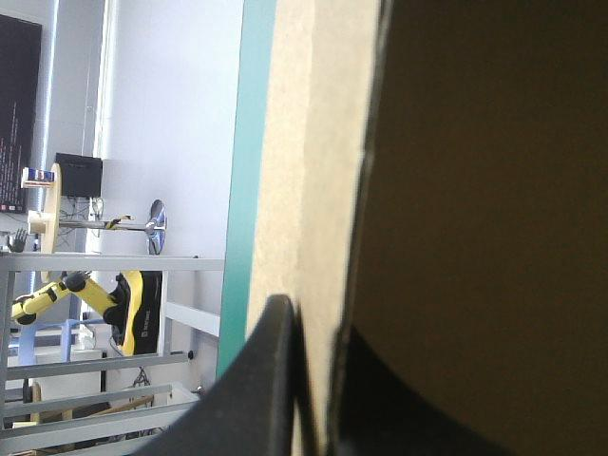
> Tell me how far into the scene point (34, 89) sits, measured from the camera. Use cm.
416.9
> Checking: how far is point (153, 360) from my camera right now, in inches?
100.8
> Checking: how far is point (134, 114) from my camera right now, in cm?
365.4
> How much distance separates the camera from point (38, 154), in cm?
418.9
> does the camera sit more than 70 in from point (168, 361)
Yes
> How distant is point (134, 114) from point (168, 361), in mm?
1966
